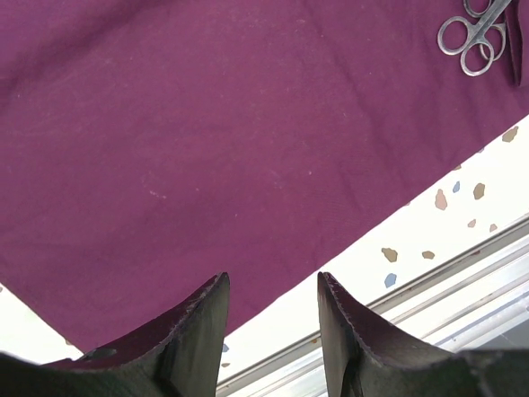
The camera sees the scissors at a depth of 28.3 centimetres.
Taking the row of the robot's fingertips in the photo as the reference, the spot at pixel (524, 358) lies below it.
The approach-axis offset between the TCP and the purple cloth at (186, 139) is 14.0 centimetres.
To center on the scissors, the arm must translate right.
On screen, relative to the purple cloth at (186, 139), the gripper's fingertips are lower.
